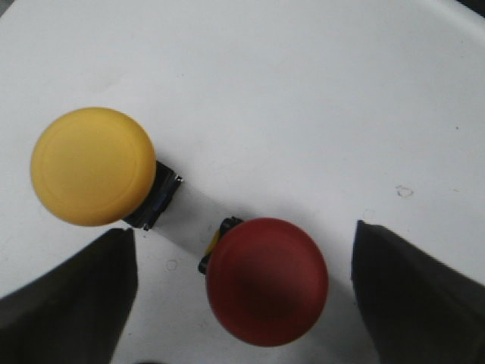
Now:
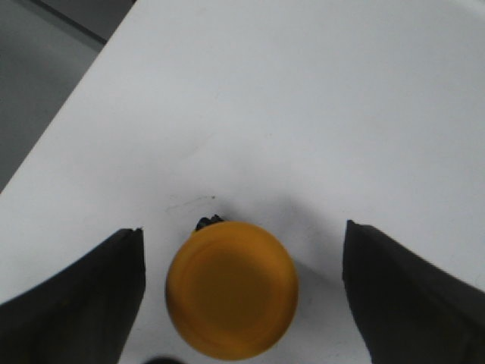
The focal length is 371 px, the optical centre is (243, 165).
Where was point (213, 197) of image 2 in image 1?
hidden
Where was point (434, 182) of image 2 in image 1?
[329, 125]
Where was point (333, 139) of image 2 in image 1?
[239, 82]
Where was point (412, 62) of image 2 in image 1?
[316, 17]
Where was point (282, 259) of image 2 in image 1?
[137, 141]
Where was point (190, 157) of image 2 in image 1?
[100, 92]
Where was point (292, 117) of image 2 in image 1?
[201, 61]
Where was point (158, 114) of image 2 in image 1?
[72, 51]
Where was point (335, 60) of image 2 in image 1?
[245, 11]
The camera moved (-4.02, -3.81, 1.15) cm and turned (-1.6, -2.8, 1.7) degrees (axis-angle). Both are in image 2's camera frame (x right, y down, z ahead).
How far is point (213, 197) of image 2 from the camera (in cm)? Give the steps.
Match in image 1: hidden, so can't triangulate
Depth by eye ~ 18.7 cm
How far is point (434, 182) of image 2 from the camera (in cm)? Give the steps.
Match in image 1: (329, 125)
Lens distortion: small
Corrected for the turn = (329, 125) rotated by (1.6, 2.8, -1.7) degrees = (347, 111)
Disparity in x = 347 - 434 = -87 px
Pixels from centre = 347 - 243 = 104 px
Depth = (focal length * move right - pixels from centre * move ahead) / disparity = (371 * (-4.02) - 104 * 1.15) / (-87) = (-1491.42 - 119.6) / (-87) = -1611.02 / (-87) = 18.5 cm
